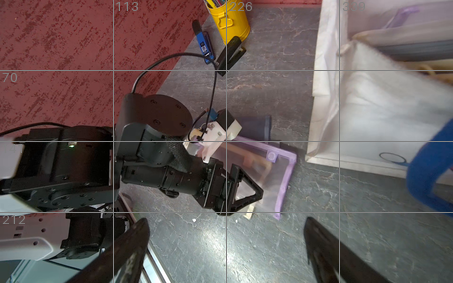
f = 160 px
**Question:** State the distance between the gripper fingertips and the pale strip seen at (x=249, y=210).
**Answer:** 245 millimetres

